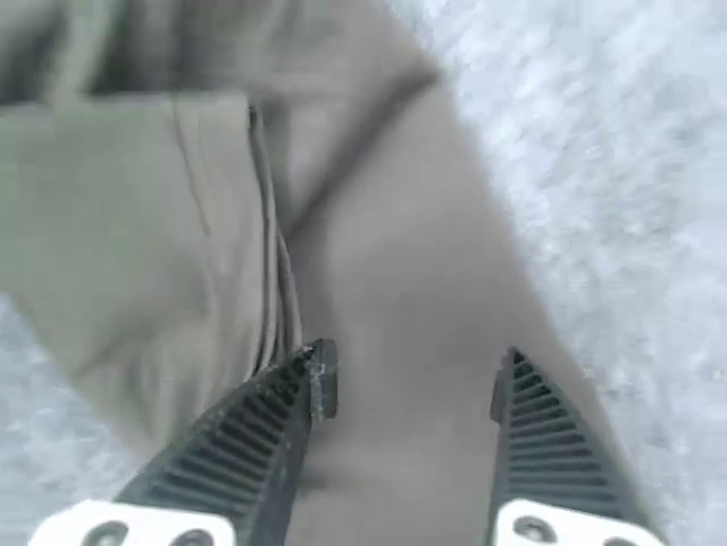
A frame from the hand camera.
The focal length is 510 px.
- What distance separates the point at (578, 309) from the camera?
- 17.0 centimeters
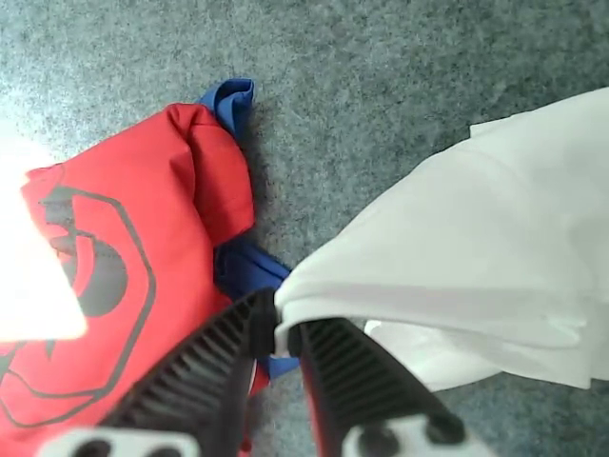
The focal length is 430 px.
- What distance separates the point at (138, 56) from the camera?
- 24.8 centimeters
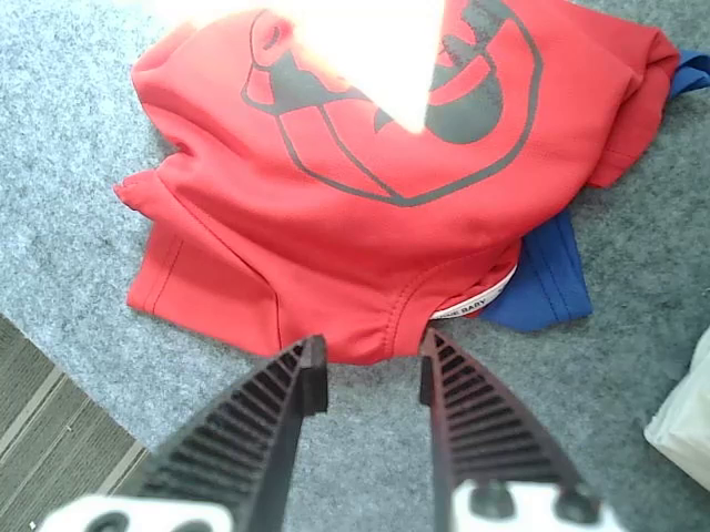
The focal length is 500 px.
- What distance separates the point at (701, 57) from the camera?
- 22.5 centimeters
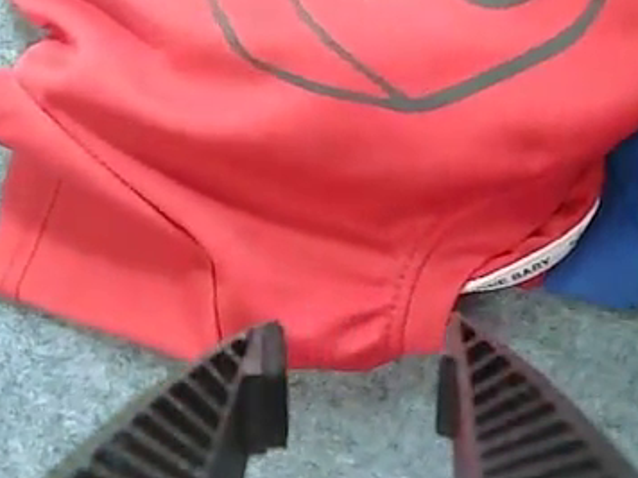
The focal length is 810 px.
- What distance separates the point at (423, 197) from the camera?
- 22.0 centimeters
